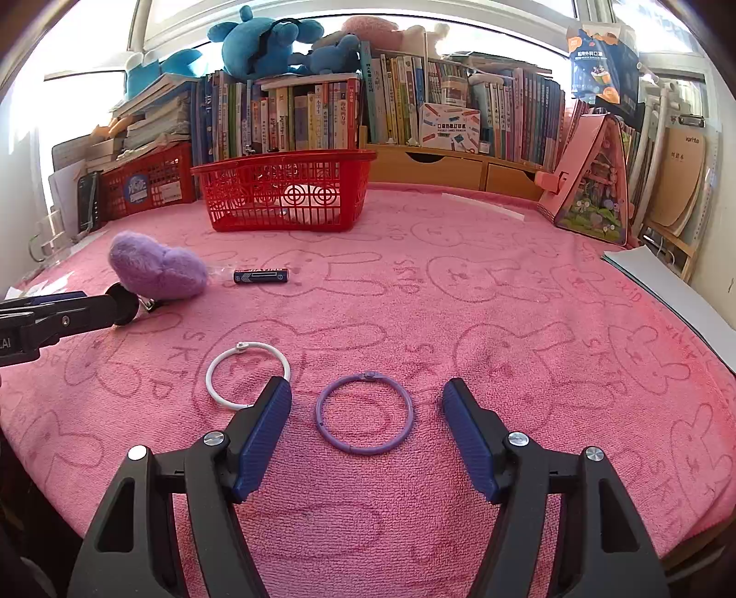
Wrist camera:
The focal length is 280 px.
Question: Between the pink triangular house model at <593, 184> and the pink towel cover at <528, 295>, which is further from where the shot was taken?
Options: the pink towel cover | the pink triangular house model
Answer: the pink triangular house model

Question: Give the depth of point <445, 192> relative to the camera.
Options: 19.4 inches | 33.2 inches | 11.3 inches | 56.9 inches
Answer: 19.4 inches

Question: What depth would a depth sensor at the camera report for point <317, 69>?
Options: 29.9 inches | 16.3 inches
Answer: 16.3 inches

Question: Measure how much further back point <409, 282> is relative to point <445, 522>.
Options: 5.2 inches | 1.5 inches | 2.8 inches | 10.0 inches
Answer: 5.2 inches

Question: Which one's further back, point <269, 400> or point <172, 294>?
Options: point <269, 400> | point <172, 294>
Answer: point <172, 294>

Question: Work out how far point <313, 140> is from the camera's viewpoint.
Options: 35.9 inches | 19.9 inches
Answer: 19.9 inches

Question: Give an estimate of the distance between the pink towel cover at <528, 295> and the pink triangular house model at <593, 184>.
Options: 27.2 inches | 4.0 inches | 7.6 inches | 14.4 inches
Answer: 14.4 inches

